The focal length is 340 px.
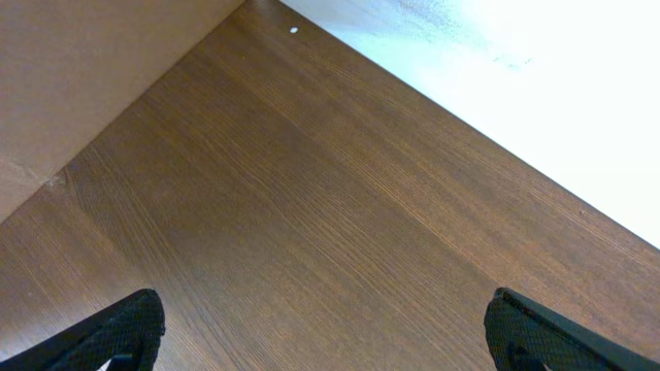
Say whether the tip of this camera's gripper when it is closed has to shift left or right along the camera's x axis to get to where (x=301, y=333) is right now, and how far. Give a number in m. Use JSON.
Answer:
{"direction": "left", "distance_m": 0.034}

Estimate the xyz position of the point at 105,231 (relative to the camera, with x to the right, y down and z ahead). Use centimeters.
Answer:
(-30.2, 6.0, 44.4)

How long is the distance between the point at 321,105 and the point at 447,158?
188 millimetres

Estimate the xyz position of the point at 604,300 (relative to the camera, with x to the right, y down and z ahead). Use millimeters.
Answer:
(308, 129, 373)

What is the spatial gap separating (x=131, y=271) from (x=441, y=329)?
1.269ft

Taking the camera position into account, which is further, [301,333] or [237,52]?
[237,52]

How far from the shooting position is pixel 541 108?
0.34 meters

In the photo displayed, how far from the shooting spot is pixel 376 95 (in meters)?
0.48

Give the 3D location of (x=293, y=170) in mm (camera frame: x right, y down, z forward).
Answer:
(-51, -21, 450)

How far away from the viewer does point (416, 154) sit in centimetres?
44.5

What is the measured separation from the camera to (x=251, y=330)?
392mm

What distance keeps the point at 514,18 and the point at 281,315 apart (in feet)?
1.26

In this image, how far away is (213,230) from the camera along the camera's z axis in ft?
1.42

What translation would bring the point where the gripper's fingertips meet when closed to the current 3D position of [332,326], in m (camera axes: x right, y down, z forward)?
(0.002, 0.128, 0.291)

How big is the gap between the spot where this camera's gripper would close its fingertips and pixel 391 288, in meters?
0.32

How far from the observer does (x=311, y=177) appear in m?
0.45

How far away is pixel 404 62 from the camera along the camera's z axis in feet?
1.46

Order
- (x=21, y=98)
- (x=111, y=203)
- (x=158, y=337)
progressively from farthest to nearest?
(x=111, y=203)
(x=21, y=98)
(x=158, y=337)

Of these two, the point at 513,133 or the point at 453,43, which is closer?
the point at 453,43

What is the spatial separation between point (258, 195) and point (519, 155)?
343 millimetres

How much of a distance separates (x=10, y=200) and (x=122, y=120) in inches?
6.95

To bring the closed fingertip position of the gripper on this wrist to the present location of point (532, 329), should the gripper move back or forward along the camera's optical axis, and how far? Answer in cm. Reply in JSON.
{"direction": "back", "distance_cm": 2.0}

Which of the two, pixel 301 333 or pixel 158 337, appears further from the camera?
pixel 301 333

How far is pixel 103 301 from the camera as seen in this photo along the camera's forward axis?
1.362ft

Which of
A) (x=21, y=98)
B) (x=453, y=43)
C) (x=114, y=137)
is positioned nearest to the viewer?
(x=453, y=43)

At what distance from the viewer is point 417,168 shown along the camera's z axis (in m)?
0.44

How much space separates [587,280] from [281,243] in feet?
1.19
